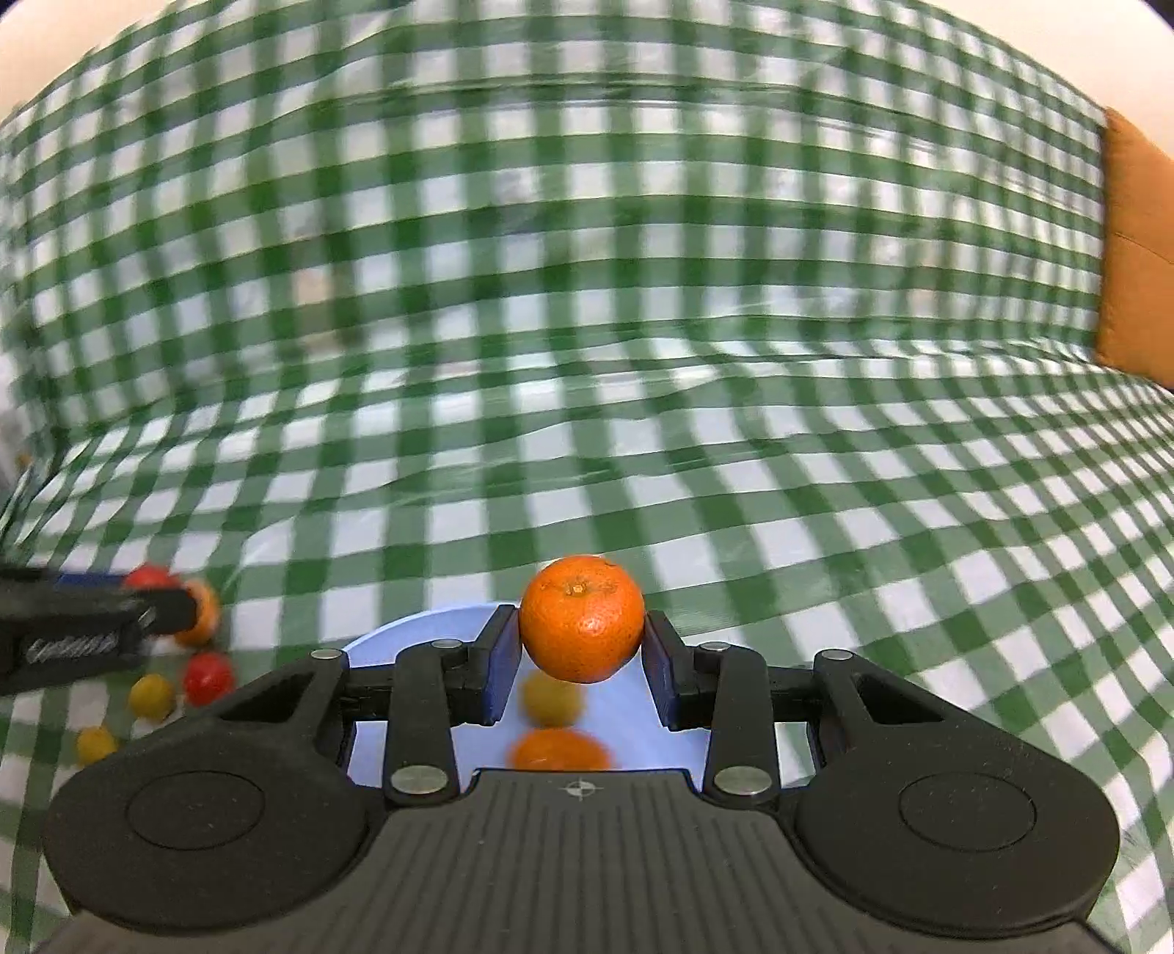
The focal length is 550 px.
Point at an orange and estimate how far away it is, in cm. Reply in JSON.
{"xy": [580, 617], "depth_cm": 12.8}
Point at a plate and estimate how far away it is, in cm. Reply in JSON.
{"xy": [621, 713], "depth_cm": 22.4}
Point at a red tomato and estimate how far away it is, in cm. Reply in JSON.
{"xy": [210, 677], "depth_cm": 21.7}
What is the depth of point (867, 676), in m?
0.081
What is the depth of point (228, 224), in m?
0.353
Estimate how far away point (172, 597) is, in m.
0.160
